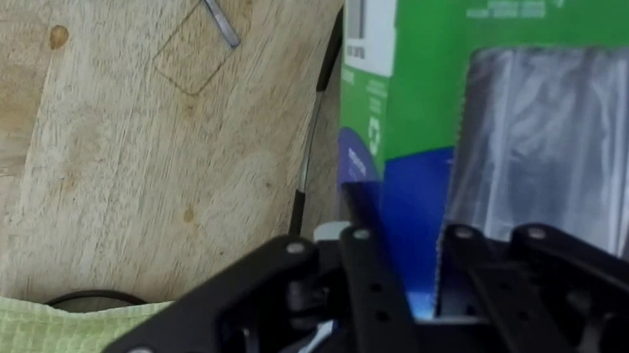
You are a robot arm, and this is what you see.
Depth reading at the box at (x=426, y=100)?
4.7 in
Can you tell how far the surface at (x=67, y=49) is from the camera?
12.7 in
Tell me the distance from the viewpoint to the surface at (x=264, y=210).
14.5 in
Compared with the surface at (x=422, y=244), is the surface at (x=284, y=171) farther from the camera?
Yes
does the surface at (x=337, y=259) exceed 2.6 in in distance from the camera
Yes
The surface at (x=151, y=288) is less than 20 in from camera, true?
Yes
